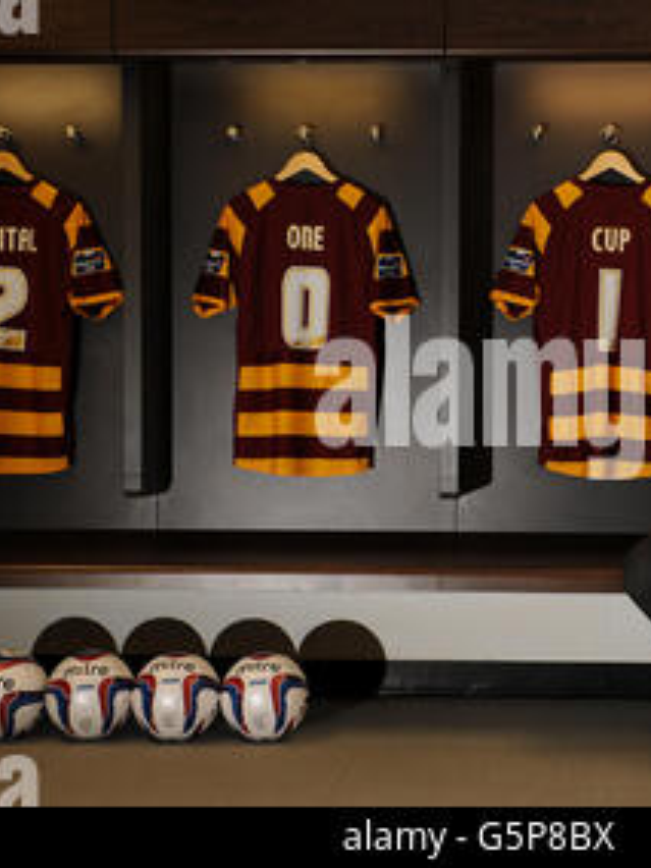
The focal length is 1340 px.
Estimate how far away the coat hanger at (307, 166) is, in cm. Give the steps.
Endpoints: (275, 174), (338, 177)
Physical size ≈ 18.2 cm
Apparent size = √((338 - 275)² + (177 - 174)²) = 63 px
Depth = focal length × physical size / apparent size = 1340 × 18.2 / 63 = 387.1 cm
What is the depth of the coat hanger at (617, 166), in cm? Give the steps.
Endpoints: (578, 174), (646, 178)
Physical size ≈ 19.3 cm
Apparent size = √((646 - 578)² + (178 - 174)²) = 68 px
Depth = focal length × physical size / apparent size = 1340 × 19.3 / 68 = 380.3 cm
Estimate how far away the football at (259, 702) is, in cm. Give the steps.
Endpoints: (220, 695), (309, 695)
Physical size ≈ 21.1 cm
Apparent size = 309 - 220 = 89 px
Depth = focal length × physical size / apparent size = 1340 × 21.1 / 89 = 317.7 cm
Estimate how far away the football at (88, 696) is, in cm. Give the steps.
Endpoints: (45, 695), (131, 695)
Physical size ≈ 20.3 cm
Apparent size = 131 - 45 = 86 px
Depth = focal length × physical size / apparent size = 1340 × 20.3 / 86 = 316.3 cm
